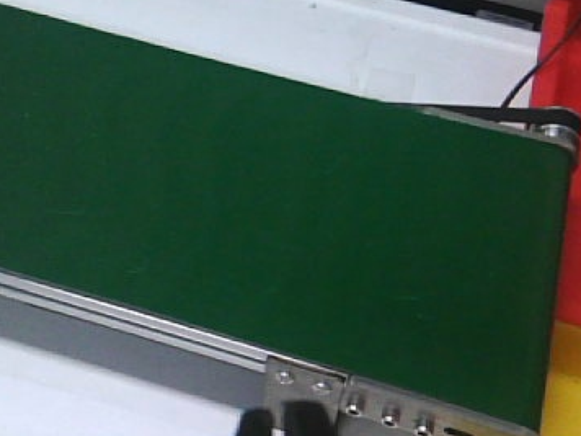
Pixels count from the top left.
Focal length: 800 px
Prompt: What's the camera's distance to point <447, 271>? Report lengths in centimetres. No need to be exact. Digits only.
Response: 35

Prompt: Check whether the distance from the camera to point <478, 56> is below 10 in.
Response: no

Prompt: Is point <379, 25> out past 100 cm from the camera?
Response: no

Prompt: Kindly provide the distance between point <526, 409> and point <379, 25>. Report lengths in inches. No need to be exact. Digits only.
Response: 12

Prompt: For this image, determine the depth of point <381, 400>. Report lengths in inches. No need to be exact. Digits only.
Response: 13

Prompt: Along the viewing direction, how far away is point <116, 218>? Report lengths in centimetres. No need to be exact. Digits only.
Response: 36

